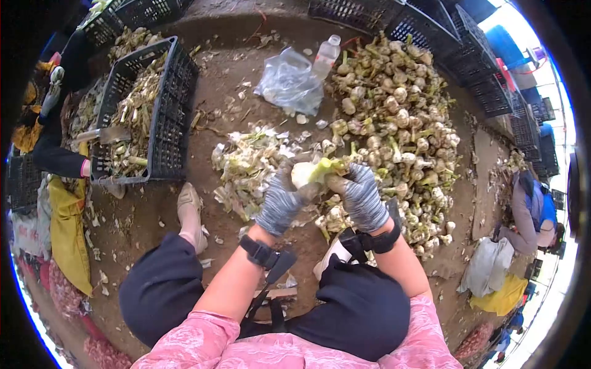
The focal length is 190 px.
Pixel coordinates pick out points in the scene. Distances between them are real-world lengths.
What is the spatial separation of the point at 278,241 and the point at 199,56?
0.778 metres

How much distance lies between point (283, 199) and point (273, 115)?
0.408 meters

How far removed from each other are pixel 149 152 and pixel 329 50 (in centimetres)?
55.8

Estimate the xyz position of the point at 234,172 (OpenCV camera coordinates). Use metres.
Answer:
(-0.176, -0.065, 0.541)

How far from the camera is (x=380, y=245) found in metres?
0.279

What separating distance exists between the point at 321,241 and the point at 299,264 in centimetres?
10.9

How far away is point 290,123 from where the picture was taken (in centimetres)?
60.0

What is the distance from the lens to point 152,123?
1.101 feet

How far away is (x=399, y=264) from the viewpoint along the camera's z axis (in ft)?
0.879

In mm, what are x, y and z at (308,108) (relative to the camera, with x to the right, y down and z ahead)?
(49, -289, 586)

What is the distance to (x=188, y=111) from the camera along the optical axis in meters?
0.531

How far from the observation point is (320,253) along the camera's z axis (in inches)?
24.84

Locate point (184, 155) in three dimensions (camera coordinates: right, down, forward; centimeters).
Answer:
(-36.1, -12.7, 53.7)

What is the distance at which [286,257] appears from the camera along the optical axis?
1.032ft

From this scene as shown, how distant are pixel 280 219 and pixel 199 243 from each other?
36.3 cm

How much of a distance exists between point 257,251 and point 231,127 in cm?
45.0

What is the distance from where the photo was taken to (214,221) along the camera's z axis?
59.7 cm

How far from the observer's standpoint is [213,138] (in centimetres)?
56.9

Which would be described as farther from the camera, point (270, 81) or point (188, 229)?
point (270, 81)
